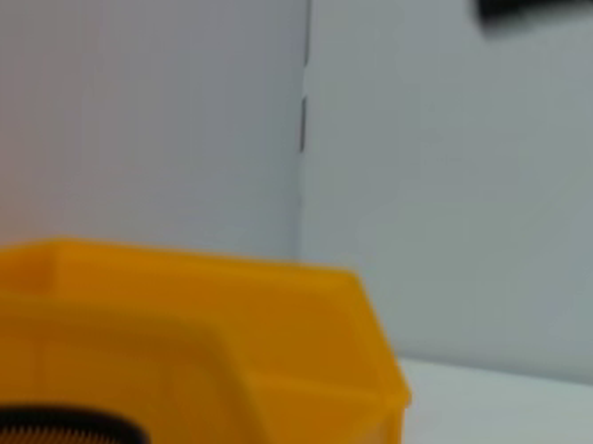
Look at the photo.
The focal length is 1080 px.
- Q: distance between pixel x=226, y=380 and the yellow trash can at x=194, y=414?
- Just about 22 mm.
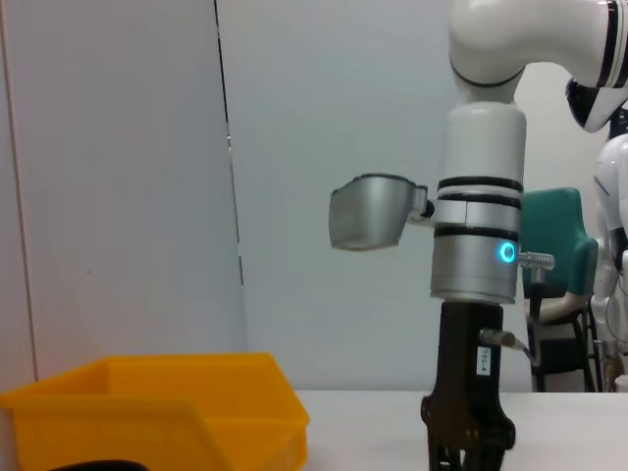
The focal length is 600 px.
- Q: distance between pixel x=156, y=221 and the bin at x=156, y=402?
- Just about 319 mm.
